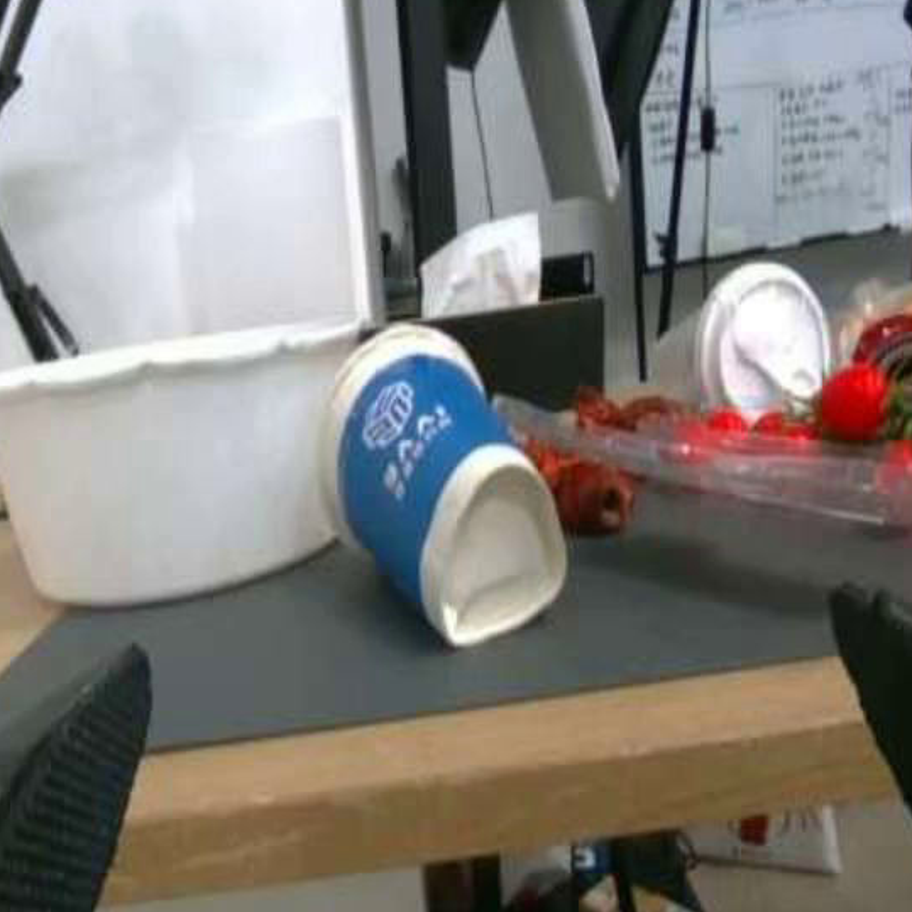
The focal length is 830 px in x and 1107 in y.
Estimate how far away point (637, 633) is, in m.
0.301
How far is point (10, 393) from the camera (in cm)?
37.0
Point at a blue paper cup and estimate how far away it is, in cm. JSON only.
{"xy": [430, 488], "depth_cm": 30.7}
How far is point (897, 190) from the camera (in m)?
2.607
